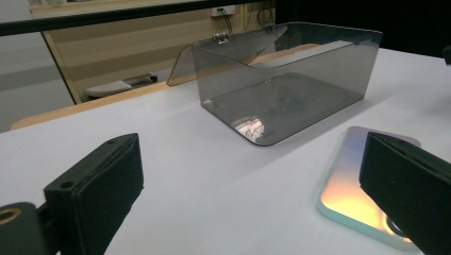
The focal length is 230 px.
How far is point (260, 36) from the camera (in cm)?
40.6
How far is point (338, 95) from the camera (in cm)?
31.3
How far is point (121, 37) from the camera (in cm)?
126.8
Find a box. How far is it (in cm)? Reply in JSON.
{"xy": [284, 72], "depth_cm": 23.2}
